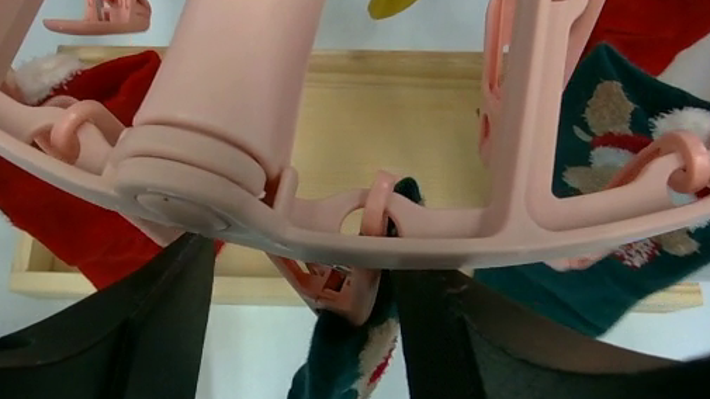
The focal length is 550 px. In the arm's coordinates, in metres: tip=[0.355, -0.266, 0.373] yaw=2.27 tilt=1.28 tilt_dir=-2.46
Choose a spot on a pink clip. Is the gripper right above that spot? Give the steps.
Pink clip: pixel (329, 288)
Where the gripper would land: (297, 241)
Gap right in the picture ≈ 0.008 m
Gap up in the picture ≈ -0.013 m
Picture right, in the arm's axes = (cos(yaw), sin(yaw)) = (cos(2.27), sin(2.27)) = (-0.644, 0.765)
Picture up, in the arm's axes = (-sin(yaw), cos(yaw)) = (-0.765, -0.644)
Move = gap right · picture right + gap up · picture up = 0.008 · (-0.644, 0.765) + (-0.013) · (-0.765, -0.644) = (0.005, 0.014) m
Goal = tip + move = (0.355, -0.266) + (0.005, 0.014) = (0.360, -0.252) m
Length of the move = √(0.005² + 0.014²) = 0.015 m
Lined up (within 0.02 m)? 0.015 < 0.02, so yes
